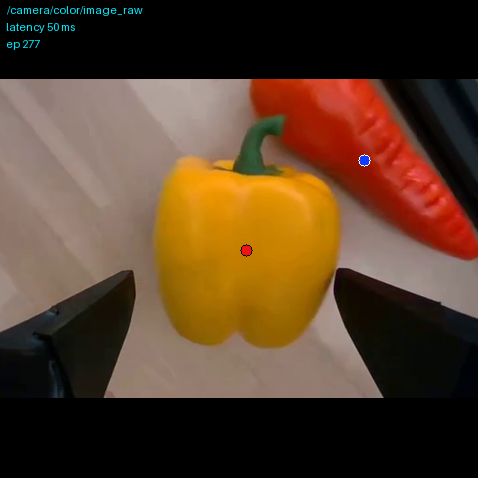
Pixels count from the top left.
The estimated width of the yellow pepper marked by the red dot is 0.065 meters.
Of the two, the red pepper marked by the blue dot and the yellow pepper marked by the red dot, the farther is the red pepper.
